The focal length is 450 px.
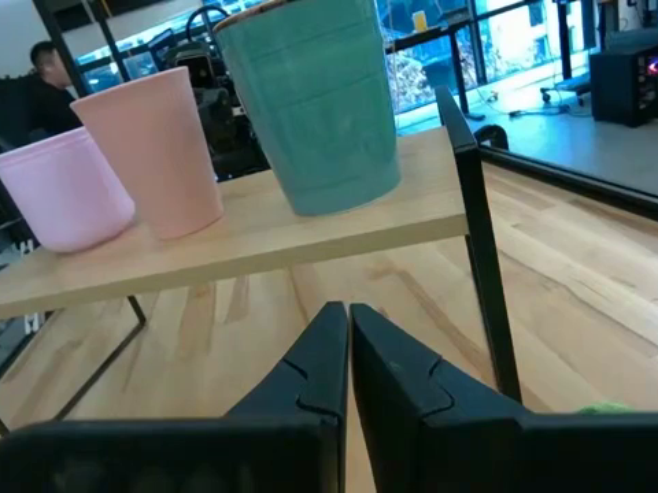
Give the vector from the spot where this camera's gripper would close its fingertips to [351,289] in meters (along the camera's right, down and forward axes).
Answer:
(0.016, 0.028, 0.370)

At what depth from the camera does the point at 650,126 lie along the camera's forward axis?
3152 millimetres

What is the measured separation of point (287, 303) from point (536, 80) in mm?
5117

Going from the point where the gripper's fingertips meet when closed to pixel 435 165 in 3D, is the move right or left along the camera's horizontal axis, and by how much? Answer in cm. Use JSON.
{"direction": "right", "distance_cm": 6.1}

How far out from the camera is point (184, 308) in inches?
21.88

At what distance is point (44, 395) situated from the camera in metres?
0.462

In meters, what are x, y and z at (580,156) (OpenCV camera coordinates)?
(1.699, -0.608, 3.051)

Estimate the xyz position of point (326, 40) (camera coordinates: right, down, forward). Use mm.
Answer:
(-1, -103, 221)

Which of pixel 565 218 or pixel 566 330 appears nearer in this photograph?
pixel 566 330

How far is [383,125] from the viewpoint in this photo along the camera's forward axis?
25.3 cm

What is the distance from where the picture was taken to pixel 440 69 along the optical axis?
194.38 inches

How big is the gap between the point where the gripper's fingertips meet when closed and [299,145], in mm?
160

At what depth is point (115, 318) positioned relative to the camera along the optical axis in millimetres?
590

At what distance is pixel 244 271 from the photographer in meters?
0.249

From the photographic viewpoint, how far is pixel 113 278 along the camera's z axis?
27.6 cm

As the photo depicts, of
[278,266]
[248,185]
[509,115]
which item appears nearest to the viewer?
[278,266]

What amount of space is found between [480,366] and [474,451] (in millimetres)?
299

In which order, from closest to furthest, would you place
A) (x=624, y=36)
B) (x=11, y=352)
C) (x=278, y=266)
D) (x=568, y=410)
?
1. (x=278, y=266)
2. (x=568, y=410)
3. (x=11, y=352)
4. (x=624, y=36)

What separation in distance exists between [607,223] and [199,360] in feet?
1.410

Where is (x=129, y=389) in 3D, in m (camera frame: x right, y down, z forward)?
(-0.194, 0.139, 0.427)

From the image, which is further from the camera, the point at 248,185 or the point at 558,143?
the point at 558,143

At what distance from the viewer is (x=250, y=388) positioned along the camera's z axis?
0.378 m

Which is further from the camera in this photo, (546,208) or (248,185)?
(546,208)

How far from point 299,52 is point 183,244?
0.145 m

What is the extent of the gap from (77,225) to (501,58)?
5207 mm

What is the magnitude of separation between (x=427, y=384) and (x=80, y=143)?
0.352 metres

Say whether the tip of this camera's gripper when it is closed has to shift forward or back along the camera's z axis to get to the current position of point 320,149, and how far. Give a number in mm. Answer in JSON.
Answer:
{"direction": "forward", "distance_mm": 138}
